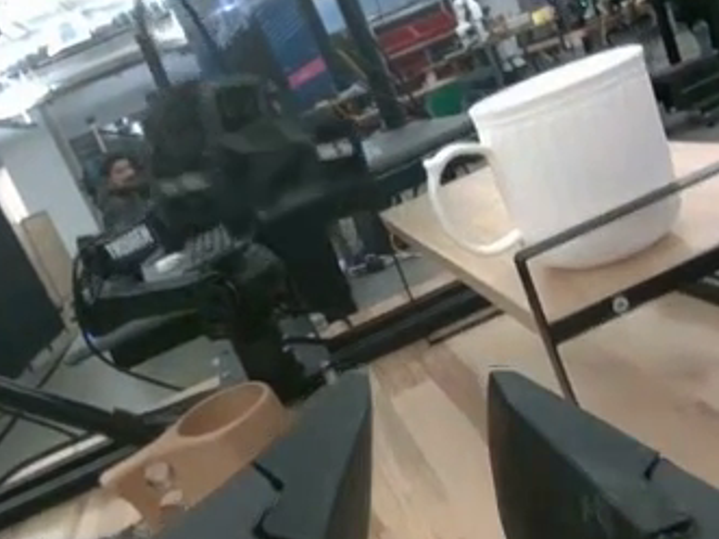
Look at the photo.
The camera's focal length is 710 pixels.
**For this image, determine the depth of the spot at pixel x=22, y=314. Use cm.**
It's 382.9cm away.

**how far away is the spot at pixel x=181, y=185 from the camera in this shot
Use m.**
Somewhere near 0.582m.

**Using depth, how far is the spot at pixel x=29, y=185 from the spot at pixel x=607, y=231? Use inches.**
That's roughly 167.9in.

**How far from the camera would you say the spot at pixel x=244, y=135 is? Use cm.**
Maybe 59.1cm.

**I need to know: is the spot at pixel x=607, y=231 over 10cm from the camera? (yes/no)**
yes

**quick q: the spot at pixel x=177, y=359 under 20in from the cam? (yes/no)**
no

